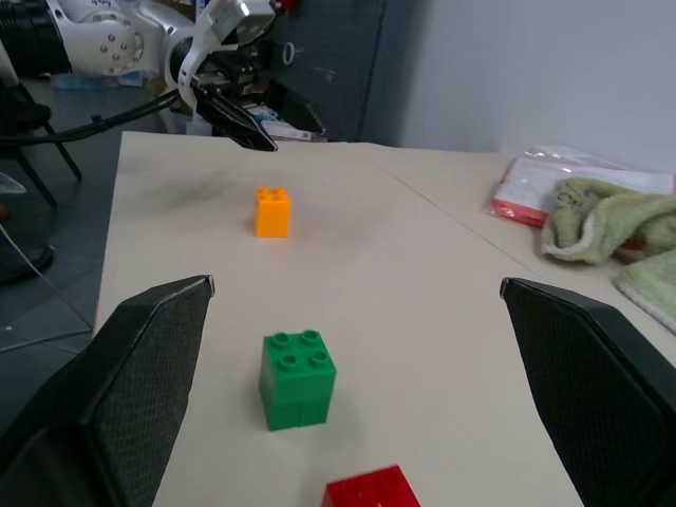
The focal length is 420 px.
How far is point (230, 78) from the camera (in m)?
0.35
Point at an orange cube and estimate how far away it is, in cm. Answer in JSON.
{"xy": [274, 211], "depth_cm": 37.8}
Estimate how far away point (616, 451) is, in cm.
6.2
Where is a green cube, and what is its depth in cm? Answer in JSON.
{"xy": [298, 379], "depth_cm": 19.5}
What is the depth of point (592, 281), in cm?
42.9
